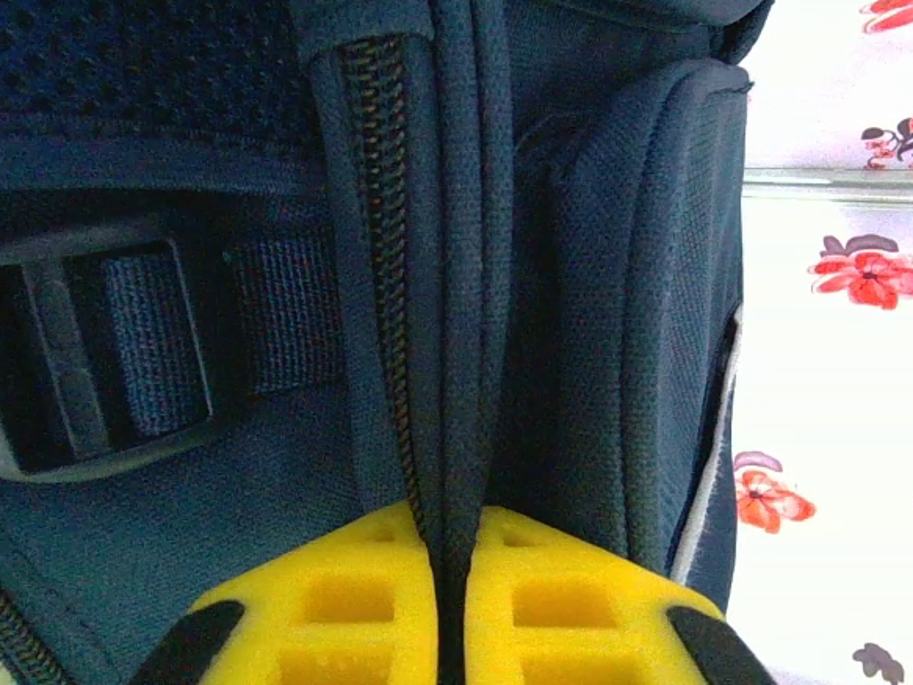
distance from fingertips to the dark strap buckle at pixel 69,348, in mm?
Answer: Around 58 millimetres, I'd say.
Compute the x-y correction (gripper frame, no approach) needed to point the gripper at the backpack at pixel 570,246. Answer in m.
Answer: Shift 0.017 metres right and 0.037 metres up.
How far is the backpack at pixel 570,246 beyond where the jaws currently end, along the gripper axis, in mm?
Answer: Close to 13 millimetres.
